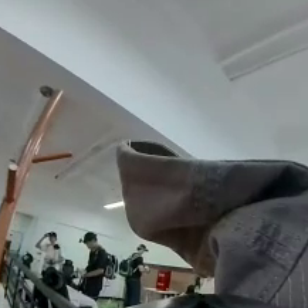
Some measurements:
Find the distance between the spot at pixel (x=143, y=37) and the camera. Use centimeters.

The spot at pixel (x=143, y=37) sits about 132.3 centimeters away.

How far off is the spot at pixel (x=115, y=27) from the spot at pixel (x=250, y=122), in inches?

About 61.9 inches apart.

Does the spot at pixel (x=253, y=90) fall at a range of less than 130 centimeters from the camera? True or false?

false

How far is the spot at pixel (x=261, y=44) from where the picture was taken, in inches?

It's about 66.0 inches away.

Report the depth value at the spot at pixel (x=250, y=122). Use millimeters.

The camera is 2097 millimeters from the spot at pixel (x=250, y=122).

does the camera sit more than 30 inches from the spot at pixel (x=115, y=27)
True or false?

true

